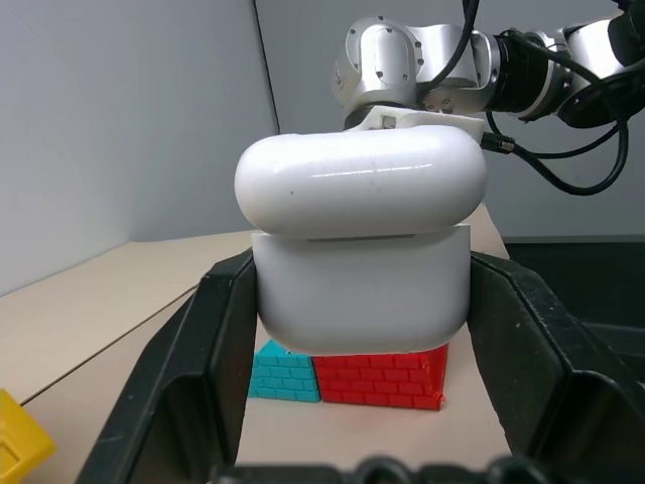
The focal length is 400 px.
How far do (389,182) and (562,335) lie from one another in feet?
0.126

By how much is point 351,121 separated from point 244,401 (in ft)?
0.715

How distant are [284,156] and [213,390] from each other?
0.043 metres

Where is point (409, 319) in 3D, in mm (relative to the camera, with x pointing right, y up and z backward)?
(19, -17, -88)

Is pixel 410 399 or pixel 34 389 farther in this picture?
pixel 34 389

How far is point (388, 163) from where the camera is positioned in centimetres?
7.5

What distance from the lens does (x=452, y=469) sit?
0.044 metres

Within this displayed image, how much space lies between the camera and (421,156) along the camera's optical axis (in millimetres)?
74

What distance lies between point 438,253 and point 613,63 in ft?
1.029

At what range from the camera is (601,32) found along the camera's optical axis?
298 mm

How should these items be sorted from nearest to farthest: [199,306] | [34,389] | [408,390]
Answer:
[199,306], [408,390], [34,389]

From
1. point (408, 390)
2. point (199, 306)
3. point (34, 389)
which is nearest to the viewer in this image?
point (199, 306)

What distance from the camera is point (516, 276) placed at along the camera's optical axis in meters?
0.078

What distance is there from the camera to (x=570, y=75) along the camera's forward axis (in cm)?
30.6

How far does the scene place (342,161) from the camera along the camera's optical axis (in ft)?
0.247

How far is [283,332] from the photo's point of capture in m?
0.092

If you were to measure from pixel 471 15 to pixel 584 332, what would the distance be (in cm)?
26.0

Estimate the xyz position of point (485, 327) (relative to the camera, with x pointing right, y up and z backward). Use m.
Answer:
(0.035, -0.018, -0.085)

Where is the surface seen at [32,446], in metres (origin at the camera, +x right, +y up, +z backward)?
(-0.141, -0.099, -0.193)

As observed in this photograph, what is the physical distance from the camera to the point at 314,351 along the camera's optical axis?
0.093 metres

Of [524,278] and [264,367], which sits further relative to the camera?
[264,367]

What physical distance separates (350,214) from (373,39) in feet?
0.749

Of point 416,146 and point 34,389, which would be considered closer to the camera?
point 416,146
